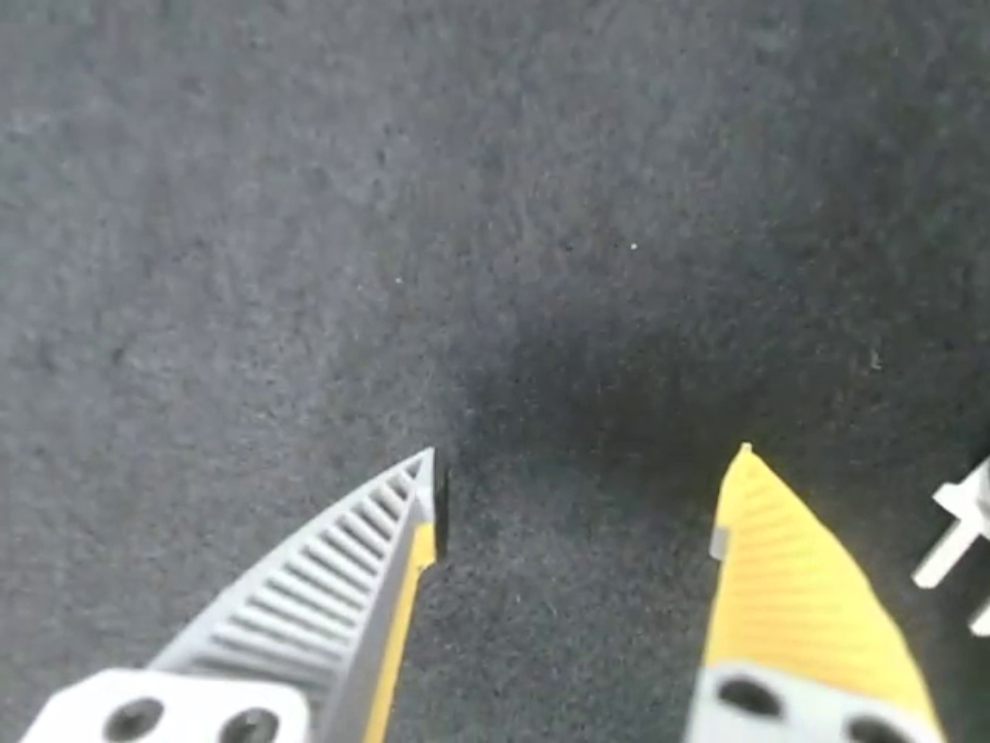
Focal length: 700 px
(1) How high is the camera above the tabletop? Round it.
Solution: The camera is at 12 cm.
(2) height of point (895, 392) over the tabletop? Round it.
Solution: Its height is 0 cm.
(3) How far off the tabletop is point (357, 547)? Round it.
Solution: Its height is 3 cm.
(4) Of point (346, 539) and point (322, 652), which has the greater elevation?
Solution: Point (322, 652) is higher.
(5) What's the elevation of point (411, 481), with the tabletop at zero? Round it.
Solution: Its height is 2 cm.
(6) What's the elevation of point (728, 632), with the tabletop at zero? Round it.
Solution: It's 5 cm up.
